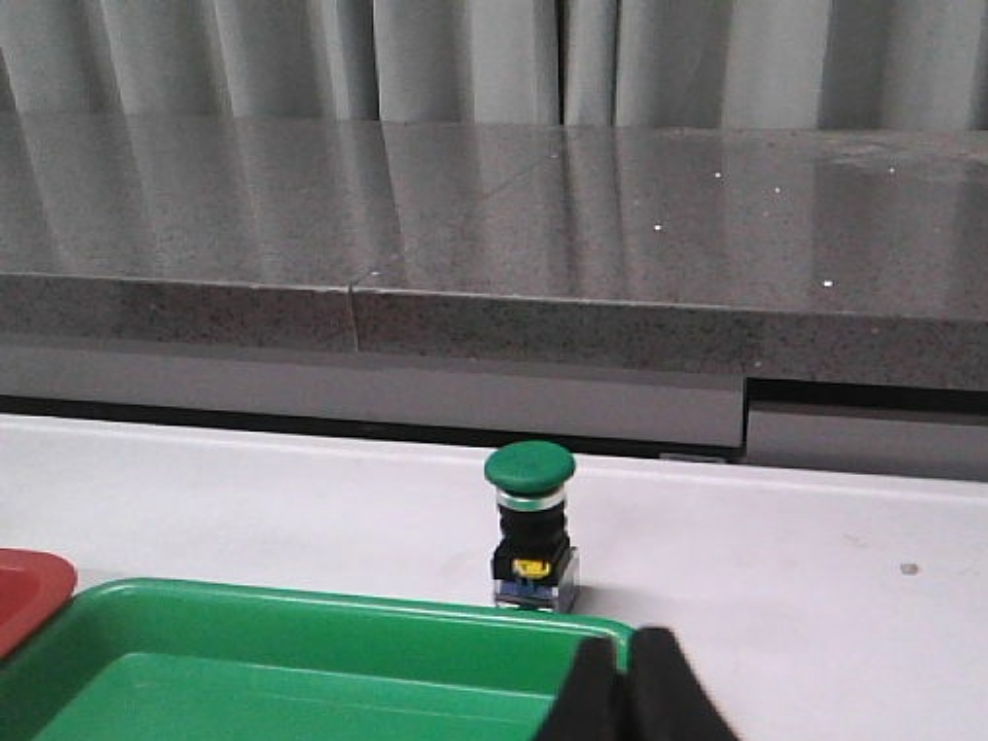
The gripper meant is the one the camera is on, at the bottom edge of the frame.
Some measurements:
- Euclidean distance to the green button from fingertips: 0.28 m
